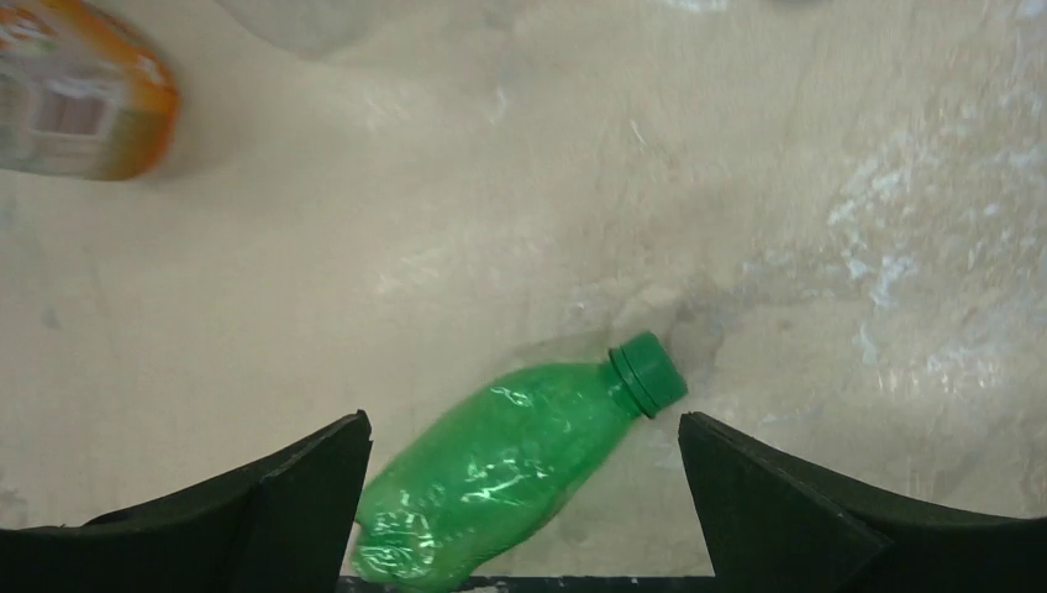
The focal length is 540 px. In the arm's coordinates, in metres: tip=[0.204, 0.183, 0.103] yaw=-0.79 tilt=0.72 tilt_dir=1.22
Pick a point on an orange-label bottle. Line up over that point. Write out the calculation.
Orange-label bottle: pixel (89, 95)
Spot straight below the gripper: (586, 377)
Error right in the image: about -0.207 m
Error up in the image: about 0.118 m
Image right, in the arm's axes = (cos(yaw), sin(yaw)) = (cos(-0.79), sin(-0.79)) = (0.704, -0.710)
Image up, in the arm's axes = (-sin(yaw), cos(yaw)) = (0.710, 0.704)
Move = error right * image right + error up * image up = -0.207 * (0.704, -0.710) + 0.118 * (0.710, 0.704) = (-0.062, 0.230) m
Goal = tip + move = (0.204, 0.183) + (-0.062, 0.230) = (0.142, 0.413) m
Length of the move = sqrt((-0.062)^2 + 0.230^2) = 0.238 m
Lined up already (within 0.02 m)? 0.238 >= 0.02, so no
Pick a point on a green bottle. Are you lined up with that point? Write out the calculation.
Green bottle: pixel (482, 481)
Spot straight below the gripper: (586, 377)
Error right in the image: about -0.037 m
Error up in the image: about -0.040 m
Image right, in the arm's axes = (cos(yaw), sin(yaw)) = (cos(-0.79), sin(-0.79)) = (0.704, -0.710)
Image up, in the arm's axes = (-sin(yaw), cos(yaw)) = (0.710, 0.704)
Move = error right * image right + error up * image up = -0.037 * (0.704, -0.710) + (-0.040) * (0.710, 0.704) = (-0.054, -0.002) m
Goal = tip + move = (0.204, 0.183) + (-0.054, -0.002) = (0.150, 0.181) m
Length of the move = sqrt((-0.054)^2 + (-0.002)^2) = 0.054 m
Lined up (within 0.02 m)? 0.054 >= 0.02, so no
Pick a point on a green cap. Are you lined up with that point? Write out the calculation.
Green cap: pixel (648, 373)
Spot straight below the gripper: (586, 377)
Error right in the image: about 0.025 m
Error up in the image: about 0.004 m
Image right, in the arm's axes = (cos(yaw), sin(yaw)) = (cos(-0.79), sin(-0.79)) = (0.704, -0.710)
Image up, in the arm's axes = (-sin(yaw), cos(yaw)) = (0.710, 0.704)
Move = error right * image right + error up * image up = 0.025 * (0.704, -0.710) + 0.004 * (0.710, 0.704) = (0.020, -0.015) m
Goal = tip + move = (0.204, 0.183) + (0.020, -0.015) = (0.224, 0.168) m
Length of the move = sqrt(0.020^2 + (-0.015)^2) = 0.025 m
Lined up (within 0.02 m)? 0.025 >= 0.02, so no
